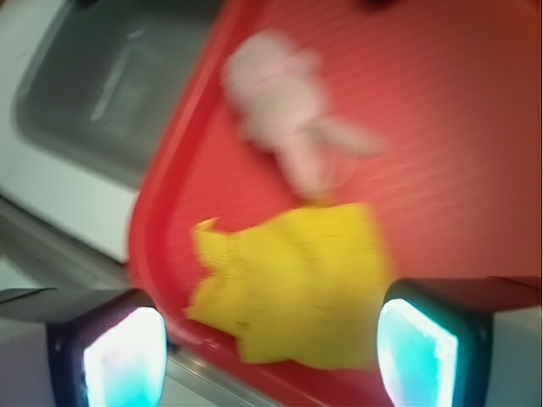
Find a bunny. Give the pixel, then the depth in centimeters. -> (281, 97), 18.0 centimetres
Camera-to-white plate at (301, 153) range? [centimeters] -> I'd need a view that shows the white plate, and this one doesn't.
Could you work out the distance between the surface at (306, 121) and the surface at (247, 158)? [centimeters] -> roughly 4.9 centimetres
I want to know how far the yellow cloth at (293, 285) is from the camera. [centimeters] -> roughly 16.4 centimetres
